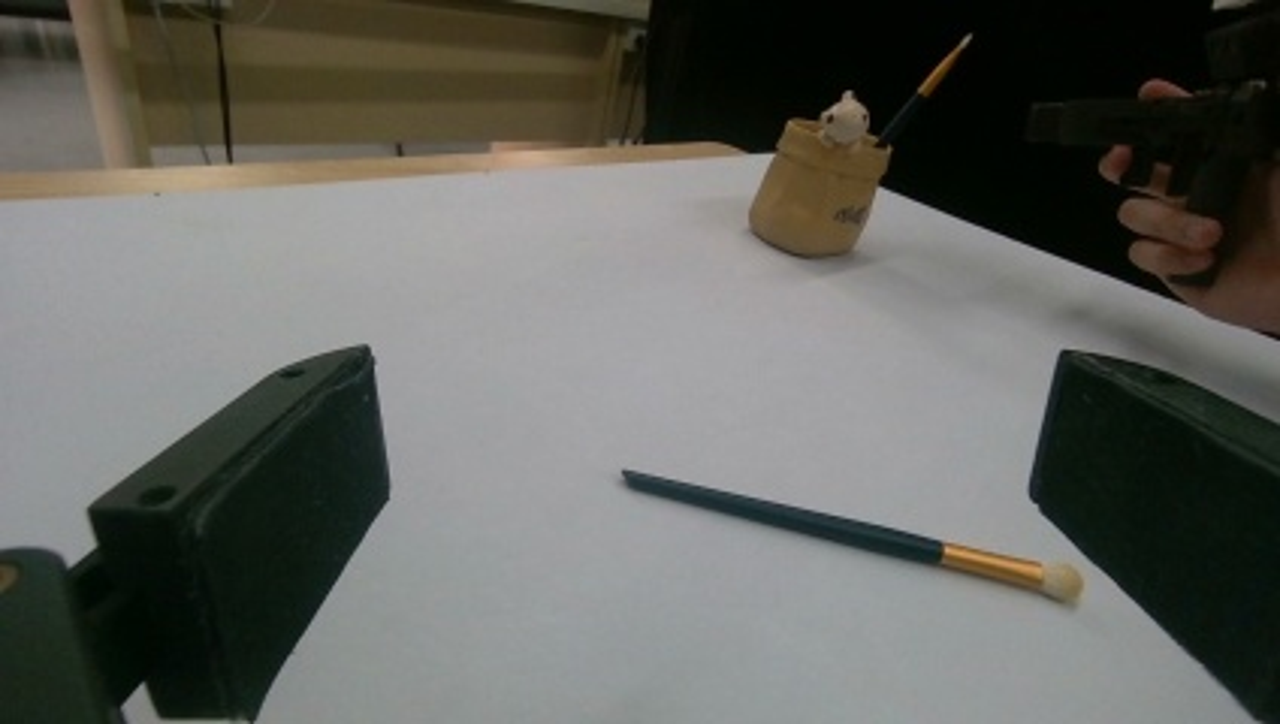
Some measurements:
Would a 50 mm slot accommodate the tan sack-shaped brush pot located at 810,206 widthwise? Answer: No
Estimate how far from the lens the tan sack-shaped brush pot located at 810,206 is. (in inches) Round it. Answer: 17 in
